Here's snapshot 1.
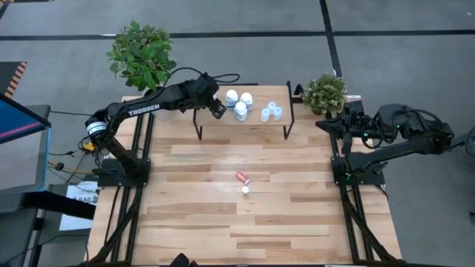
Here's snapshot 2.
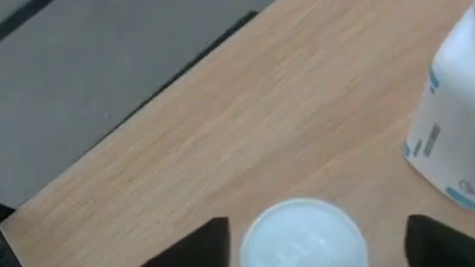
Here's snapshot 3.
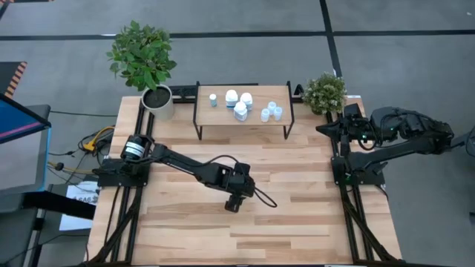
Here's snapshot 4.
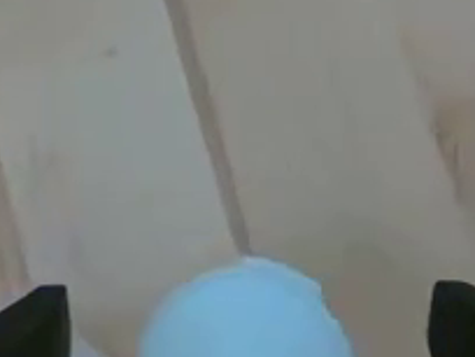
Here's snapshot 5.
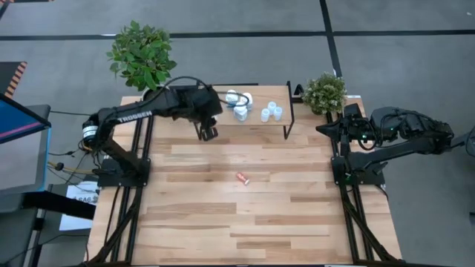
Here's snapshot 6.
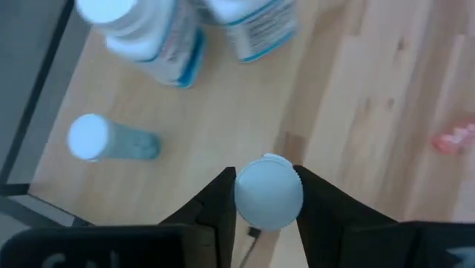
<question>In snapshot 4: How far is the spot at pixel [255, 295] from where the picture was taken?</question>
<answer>0.087 m</answer>
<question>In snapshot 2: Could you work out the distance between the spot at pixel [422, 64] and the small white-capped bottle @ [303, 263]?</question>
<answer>0.108 m</answer>
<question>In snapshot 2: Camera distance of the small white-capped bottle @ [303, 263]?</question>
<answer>0.081 m</answer>
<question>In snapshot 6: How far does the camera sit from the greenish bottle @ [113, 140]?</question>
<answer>0.142 m</answer>
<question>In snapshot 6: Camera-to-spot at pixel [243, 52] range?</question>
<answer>0.168 m</answer>
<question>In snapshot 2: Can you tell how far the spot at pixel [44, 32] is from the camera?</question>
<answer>1.549 m</answer>
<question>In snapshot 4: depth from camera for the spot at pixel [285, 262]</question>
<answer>0.152 m</answer>
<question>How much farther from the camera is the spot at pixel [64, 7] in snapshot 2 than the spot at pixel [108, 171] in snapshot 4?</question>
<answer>1.413 m</answer>
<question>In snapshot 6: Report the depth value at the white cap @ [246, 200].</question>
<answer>0.086 m</answer>
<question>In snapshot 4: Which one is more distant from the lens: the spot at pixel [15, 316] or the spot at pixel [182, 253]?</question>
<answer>the spot at pixel [182, 253]</answer>
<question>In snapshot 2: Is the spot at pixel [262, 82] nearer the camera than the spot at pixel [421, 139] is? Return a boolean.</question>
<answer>false</answer>
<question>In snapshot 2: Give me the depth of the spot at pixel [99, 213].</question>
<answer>0.159 m</answer>
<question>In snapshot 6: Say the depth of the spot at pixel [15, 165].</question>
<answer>1.452 m</answer>
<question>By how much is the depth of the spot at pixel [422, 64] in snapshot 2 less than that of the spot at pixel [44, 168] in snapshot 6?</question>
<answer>0.053 m</answer>
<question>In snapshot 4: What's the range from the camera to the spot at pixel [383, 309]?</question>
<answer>0.149 m</answer>
